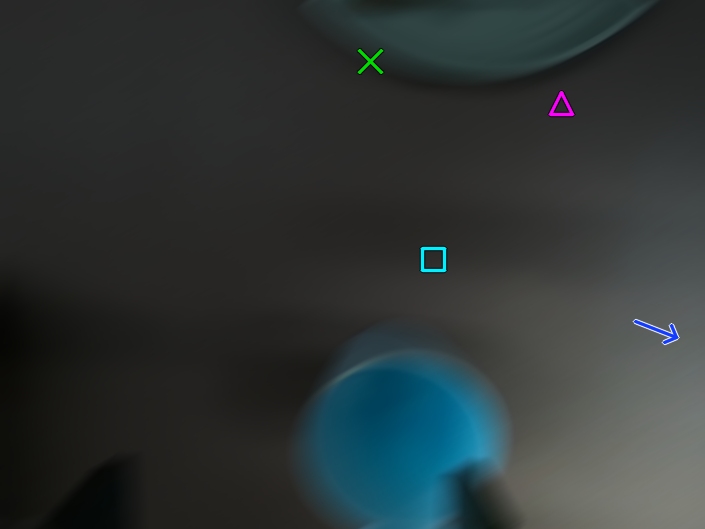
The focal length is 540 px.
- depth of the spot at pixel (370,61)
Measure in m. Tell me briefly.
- About 0.266 metres from the camera.
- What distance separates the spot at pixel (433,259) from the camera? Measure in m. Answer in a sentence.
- The depth is 0.283 metres.
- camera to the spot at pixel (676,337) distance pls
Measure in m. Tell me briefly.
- 0.289 metres from the camera.
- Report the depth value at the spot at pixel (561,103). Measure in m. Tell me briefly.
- Depth: 0.269 metres.
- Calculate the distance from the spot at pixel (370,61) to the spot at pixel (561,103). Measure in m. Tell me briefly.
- About 0.095 metres, straight-line.
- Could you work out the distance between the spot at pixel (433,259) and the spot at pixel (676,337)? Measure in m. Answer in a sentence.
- I get 0.135 metres.
